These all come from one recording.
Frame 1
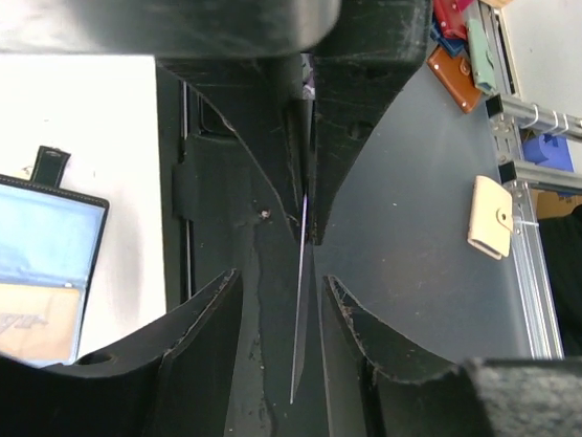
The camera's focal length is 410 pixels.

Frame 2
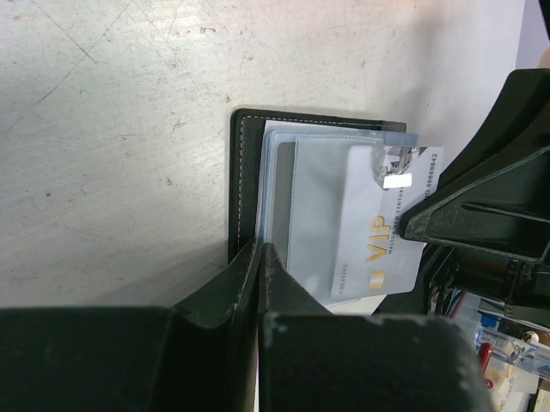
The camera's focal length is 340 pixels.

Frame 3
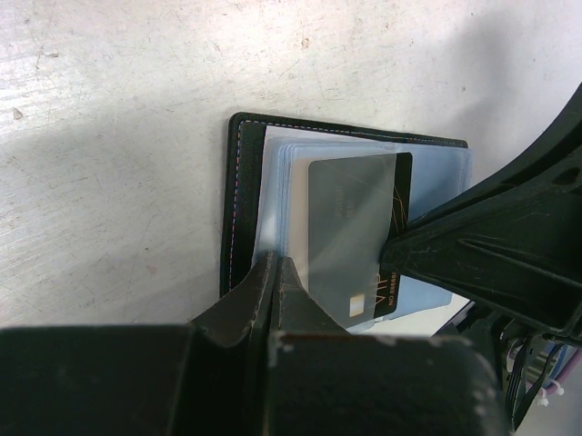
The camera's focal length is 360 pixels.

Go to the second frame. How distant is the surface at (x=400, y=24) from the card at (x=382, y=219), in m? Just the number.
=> 0.139
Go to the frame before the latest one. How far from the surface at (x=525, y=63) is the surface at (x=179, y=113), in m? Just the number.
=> 0.637
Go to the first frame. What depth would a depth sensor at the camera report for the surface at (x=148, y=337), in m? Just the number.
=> 0.086
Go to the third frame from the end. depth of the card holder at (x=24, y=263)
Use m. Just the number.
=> 0.313
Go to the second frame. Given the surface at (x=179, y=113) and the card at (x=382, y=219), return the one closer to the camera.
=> surface at (x=179, y=113)
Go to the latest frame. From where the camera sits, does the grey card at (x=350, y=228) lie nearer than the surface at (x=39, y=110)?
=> nope
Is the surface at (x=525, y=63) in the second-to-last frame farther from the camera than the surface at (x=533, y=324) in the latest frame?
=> yep
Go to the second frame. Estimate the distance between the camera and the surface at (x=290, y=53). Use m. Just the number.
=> 0.150
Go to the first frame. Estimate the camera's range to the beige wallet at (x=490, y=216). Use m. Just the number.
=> 0.594
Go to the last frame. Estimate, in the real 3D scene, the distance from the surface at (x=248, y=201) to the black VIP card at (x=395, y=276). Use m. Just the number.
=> 0.090
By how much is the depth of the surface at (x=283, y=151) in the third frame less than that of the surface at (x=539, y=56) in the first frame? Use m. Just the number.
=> 1.877
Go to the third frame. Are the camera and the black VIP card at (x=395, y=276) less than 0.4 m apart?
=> yep
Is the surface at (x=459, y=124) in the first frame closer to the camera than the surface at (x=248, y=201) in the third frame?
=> nope
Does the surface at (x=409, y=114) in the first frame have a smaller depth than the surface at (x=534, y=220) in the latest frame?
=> nope
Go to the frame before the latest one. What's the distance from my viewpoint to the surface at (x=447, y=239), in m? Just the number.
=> 0.183
